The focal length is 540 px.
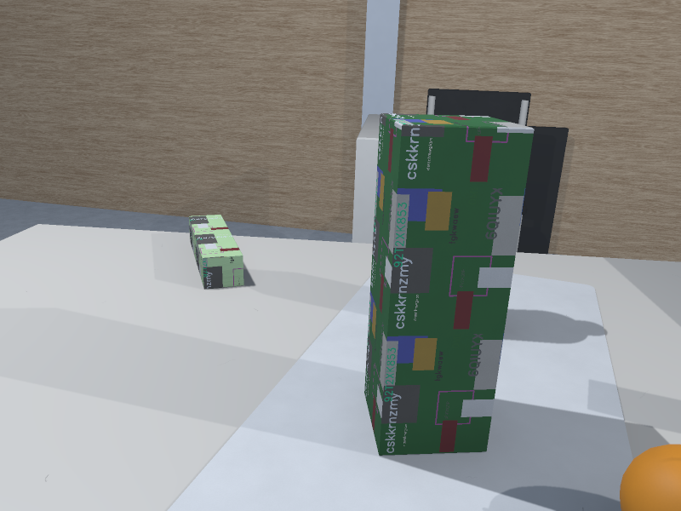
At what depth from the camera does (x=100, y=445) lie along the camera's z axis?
368mm

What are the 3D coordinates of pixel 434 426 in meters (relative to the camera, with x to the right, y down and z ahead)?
(0.063, 0.113, 0.361)

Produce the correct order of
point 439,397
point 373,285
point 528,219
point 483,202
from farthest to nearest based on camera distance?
point 528,219 > point 373,285 > point 439,397 > point 483,202

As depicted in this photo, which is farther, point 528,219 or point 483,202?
point 528,219

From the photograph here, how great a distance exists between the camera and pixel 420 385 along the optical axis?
1.147 ft

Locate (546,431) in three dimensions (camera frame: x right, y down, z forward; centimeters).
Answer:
(15.1, 12.8, 39.7)

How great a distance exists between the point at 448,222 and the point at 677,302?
468mm

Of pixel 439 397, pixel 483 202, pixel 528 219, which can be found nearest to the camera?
pixel 483 202

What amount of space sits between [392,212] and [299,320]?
267 mm

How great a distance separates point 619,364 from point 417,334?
264 mm

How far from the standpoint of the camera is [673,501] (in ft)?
0.88

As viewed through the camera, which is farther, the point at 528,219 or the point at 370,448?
the point at 528,219

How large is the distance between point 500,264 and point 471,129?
3.27 inches

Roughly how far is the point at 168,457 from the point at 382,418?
0.14 metres

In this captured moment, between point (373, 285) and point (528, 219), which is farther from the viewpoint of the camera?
point (528, 219)

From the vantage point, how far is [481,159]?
0.30 metres

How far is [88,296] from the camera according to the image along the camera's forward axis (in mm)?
596

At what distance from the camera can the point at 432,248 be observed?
0.32m

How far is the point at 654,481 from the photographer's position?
28.0 centimetres

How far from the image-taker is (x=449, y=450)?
369mm

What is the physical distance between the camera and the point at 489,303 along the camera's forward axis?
1.098 ft

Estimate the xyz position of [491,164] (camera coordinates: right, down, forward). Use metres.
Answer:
(0.085, -0.051, 0.306)
